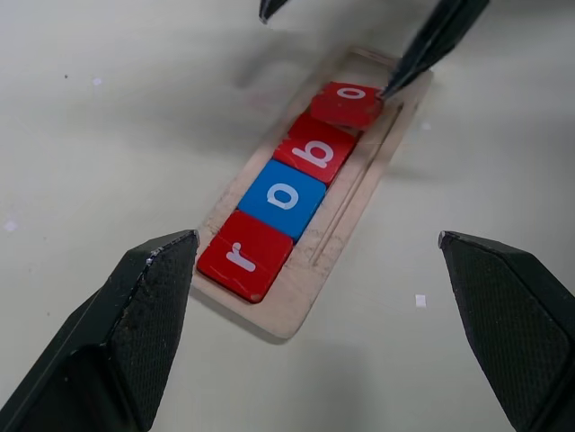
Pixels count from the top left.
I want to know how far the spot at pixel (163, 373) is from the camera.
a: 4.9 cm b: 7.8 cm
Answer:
b
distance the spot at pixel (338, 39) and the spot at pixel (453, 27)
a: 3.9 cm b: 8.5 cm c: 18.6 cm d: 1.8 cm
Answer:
b
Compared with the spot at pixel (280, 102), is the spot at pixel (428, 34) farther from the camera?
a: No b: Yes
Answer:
a
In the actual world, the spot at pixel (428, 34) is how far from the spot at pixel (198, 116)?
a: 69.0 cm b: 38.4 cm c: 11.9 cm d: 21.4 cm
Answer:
c
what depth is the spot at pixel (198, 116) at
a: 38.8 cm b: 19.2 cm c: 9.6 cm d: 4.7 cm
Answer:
b
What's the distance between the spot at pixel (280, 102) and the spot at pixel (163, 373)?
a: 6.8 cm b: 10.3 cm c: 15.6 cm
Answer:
c
